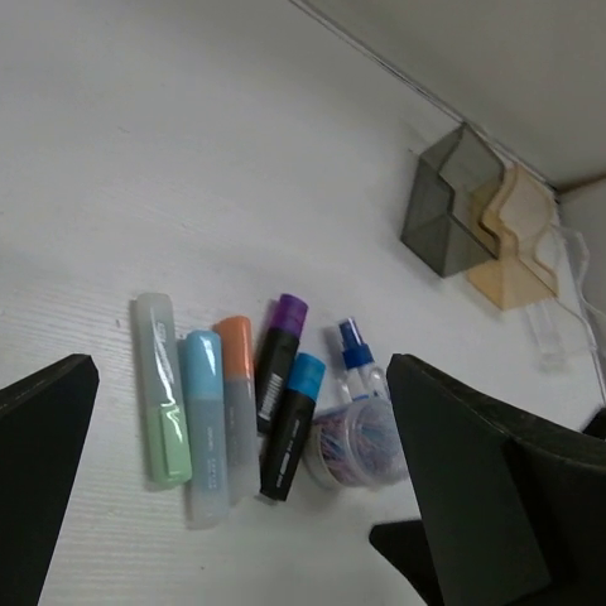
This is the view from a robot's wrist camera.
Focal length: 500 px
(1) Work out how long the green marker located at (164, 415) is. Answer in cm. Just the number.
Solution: 12.0
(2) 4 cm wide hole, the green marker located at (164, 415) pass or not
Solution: Yes.
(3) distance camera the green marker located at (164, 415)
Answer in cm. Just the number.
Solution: 29.4
